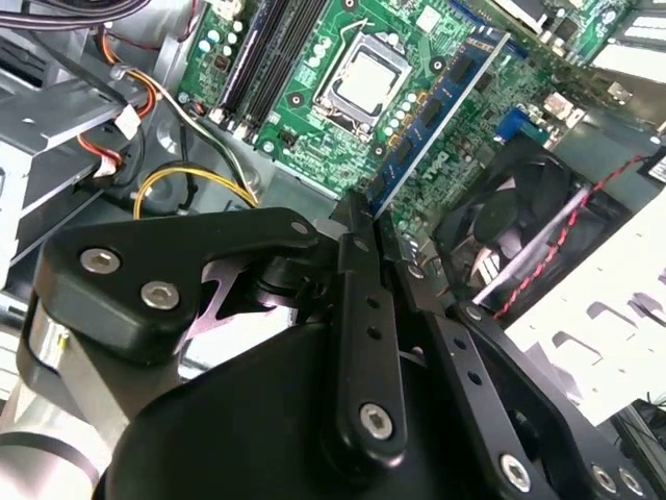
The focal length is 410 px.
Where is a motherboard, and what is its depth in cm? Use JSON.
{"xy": [391, 99], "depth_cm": 30.1}
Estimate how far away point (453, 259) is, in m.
0.273
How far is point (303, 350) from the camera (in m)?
0.081
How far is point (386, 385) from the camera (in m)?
0.071
